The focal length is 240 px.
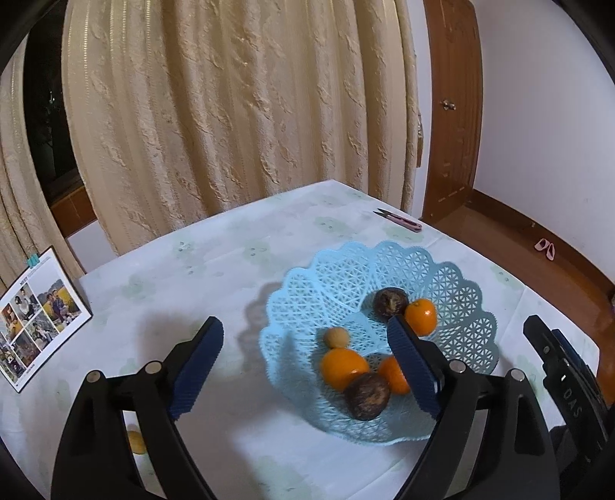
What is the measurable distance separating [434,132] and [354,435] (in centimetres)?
157.0

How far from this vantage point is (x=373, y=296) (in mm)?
264

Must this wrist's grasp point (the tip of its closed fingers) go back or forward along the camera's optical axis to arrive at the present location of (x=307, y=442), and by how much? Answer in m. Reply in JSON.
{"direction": "forward", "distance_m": 0.021}

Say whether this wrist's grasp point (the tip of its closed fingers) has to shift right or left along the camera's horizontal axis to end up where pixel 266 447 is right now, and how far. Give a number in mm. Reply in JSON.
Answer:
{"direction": "left", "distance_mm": 33}

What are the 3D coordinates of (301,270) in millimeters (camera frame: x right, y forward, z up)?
(-4, 247, -17)

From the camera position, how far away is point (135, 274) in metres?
0.347

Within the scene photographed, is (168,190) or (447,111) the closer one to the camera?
(168,190)

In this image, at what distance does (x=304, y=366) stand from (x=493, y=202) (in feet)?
8.120

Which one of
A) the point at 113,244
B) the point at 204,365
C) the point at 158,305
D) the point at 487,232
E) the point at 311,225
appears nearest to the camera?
the point at 204,365

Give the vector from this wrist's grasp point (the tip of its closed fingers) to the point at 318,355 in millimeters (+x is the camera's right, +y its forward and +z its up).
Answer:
(13, 83, -63)

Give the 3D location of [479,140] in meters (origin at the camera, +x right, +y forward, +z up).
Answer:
(1.649, 1.583, 1.073)

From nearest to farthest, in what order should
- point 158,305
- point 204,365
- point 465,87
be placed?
point 204,365, point 158,305, point 465,87

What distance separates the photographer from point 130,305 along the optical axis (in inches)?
11.42

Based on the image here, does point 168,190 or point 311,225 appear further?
point 168,190

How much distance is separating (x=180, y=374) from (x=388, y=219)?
1.344 feet

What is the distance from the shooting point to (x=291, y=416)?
172 millimetres

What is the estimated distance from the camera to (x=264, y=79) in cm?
47.1

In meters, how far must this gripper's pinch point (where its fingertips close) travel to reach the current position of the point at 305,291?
0.117

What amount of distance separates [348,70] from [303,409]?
86.6 cm

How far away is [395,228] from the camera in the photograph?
1.268 ft

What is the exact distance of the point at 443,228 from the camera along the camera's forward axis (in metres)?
1.678

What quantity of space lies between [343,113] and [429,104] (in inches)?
30.26

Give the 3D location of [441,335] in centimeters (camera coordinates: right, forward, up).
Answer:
(14.2, 20.6, -8.4)

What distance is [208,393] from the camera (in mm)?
192

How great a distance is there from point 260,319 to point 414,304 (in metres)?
0.170

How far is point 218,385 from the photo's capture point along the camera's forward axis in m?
0.199

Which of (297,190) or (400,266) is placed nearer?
(400,266)
